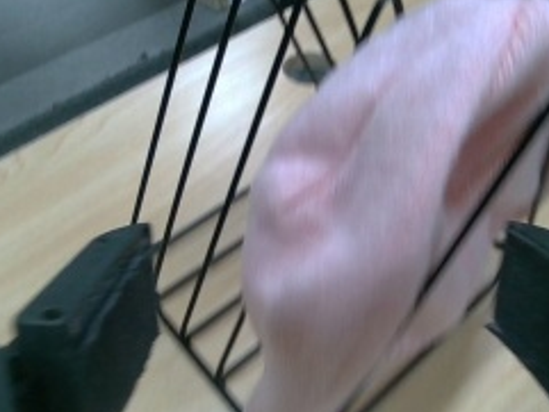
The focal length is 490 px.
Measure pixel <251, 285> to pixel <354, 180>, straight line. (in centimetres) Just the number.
4.7
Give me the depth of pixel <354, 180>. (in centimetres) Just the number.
13.5
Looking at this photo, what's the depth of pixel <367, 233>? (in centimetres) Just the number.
13.0
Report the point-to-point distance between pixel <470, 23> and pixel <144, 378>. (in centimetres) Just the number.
22.4
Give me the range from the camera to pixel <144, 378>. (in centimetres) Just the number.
25.7
